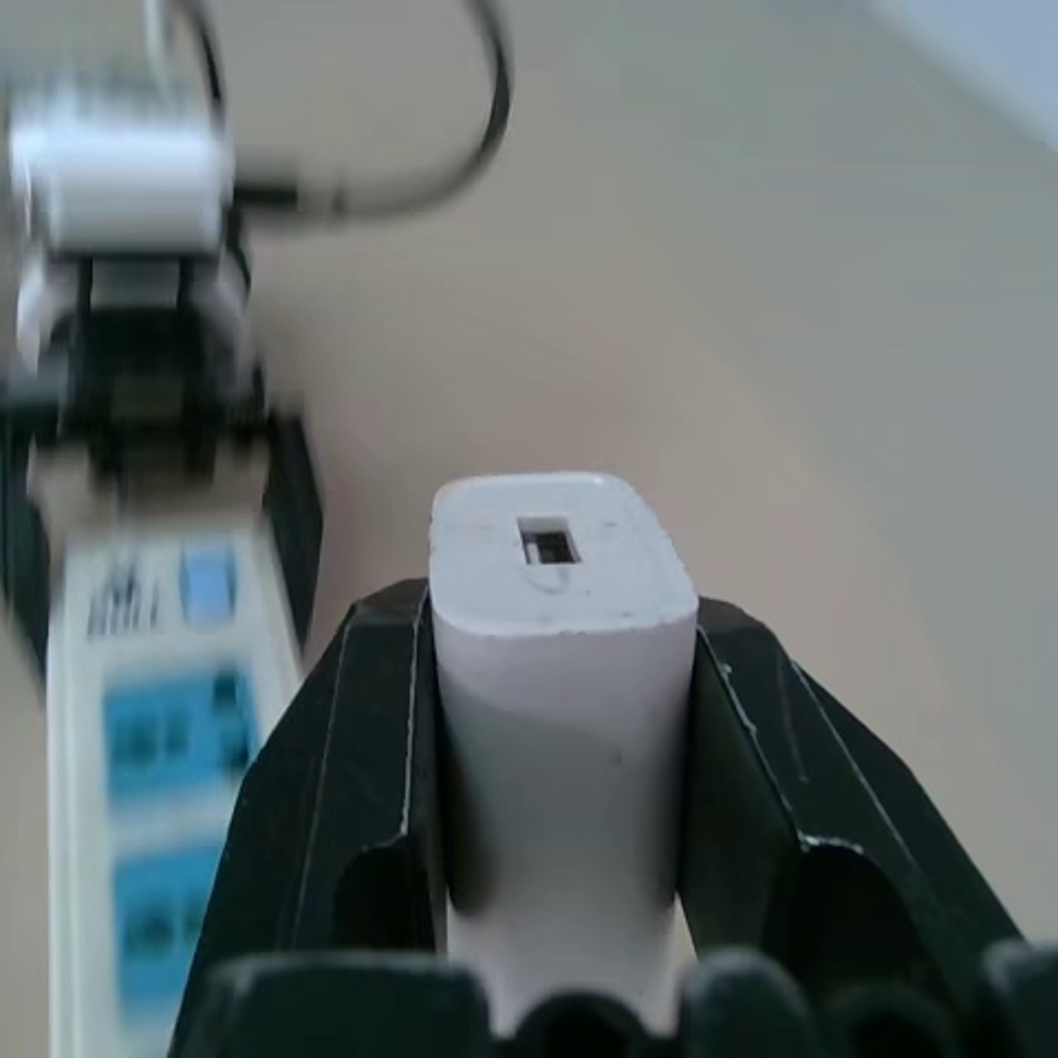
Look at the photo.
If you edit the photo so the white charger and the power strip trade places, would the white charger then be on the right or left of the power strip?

Left.

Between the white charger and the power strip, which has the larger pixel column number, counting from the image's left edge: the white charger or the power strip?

The white charger.

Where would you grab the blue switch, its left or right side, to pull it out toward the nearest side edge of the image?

Left.

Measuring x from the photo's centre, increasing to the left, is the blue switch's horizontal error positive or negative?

Positive.

